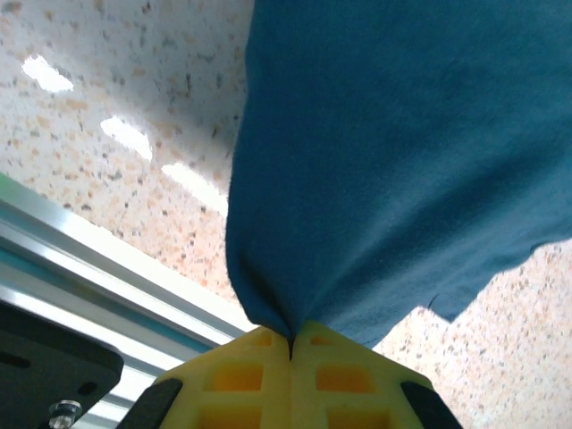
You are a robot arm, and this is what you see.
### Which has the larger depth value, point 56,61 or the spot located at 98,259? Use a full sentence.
Of point 56,61 and the spot located at 98,259, the one farther from the camera is the spot located at 98,259.

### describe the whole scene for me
A yellow gripper at the bottom is pinching a corner of a dark teal-blue cloth. The cloth stretches up to the top right over a shiny, pale surface with brown and grey speckles. At the lower left there is a silvery grooved metal strip and a black part with a screw or bolt.

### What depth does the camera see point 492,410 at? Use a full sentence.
The camera is separated from point 492,410 by 27.5 cm.

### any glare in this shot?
Yes, there are a few bright white reflections on the speckled surface at the upper left.

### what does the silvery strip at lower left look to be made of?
metal, probably aluminium

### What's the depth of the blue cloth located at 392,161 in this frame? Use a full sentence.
The distance between the lens and the blue cloth located at 392,161 is 12.8 cm.

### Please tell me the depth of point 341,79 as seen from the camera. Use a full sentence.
From where the picture was taken, point 341,79 is about 11.2 cm away.

